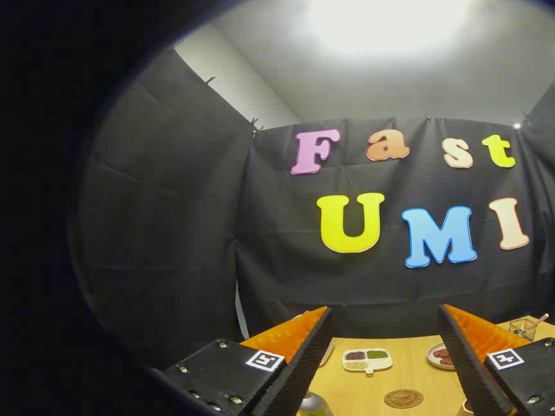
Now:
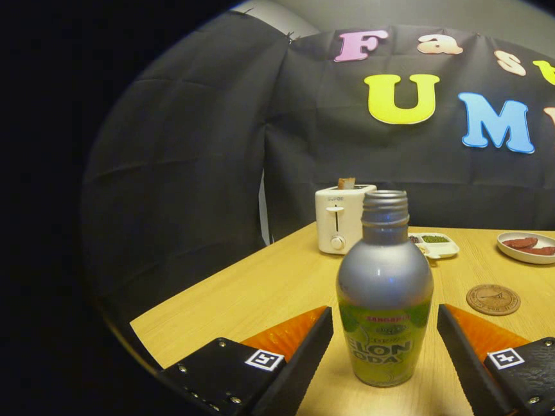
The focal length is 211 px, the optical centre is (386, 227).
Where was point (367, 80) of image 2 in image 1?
[319, 202]
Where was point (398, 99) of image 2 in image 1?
[347, 225]
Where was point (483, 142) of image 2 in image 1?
[425, 261]
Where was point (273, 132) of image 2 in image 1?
[242, 250]
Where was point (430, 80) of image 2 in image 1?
[376, 200]
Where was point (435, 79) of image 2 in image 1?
[380, 198]
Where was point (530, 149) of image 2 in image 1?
[473, 256]
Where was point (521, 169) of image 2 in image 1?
[464, 277]
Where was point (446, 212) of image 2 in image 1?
[394, 326]
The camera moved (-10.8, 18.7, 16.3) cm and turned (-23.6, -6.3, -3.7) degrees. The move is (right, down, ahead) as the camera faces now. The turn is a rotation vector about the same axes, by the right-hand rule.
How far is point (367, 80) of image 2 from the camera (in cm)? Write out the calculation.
In image 1: (319, 202)
Lens distortion: too large to triangulate
Depth by eye ≈ 65.2 cm
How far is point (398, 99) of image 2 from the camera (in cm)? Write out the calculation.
In image 1: (347, 225)
Lens distortion: too large to triangulate
Depth by eye ≈ 67.7 cm
